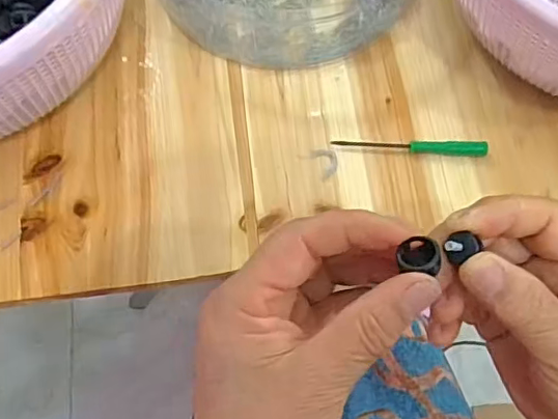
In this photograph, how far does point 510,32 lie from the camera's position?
13.30 inches

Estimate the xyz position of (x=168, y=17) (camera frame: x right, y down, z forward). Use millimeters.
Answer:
(-76, -134, 414)

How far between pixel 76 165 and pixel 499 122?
0.904 ft

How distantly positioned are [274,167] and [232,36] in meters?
0.10

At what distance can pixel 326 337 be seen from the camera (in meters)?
0.21

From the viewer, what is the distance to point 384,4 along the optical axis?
40.0 centimetres

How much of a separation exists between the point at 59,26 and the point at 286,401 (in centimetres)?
21.2

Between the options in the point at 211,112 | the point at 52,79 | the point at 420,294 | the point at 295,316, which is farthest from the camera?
the point at 211,112

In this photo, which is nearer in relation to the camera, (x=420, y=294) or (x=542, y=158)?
(x=420, y=294)

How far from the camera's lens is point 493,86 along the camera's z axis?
386 millimetres

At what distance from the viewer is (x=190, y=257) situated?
0.35 metres

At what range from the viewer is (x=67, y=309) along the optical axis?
43.86 inches

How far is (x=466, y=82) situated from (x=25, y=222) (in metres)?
0.30

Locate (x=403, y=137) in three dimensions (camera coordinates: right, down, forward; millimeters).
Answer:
(81, -47, 370)

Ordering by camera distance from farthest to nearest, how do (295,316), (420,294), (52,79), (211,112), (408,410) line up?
(408,410), (211,112), (52,79), (295,316), (420,294)

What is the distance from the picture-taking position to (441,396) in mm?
533

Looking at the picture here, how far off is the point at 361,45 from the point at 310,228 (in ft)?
0.72

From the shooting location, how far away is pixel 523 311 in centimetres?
21.5

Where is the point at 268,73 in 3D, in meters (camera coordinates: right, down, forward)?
(-0.007, -0.093, 0.397)

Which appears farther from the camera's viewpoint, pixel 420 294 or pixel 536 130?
pixel 536 130

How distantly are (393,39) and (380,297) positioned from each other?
244 millimetres

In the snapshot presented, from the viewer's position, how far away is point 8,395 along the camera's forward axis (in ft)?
3.59

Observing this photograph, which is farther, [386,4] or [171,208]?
[386,4]
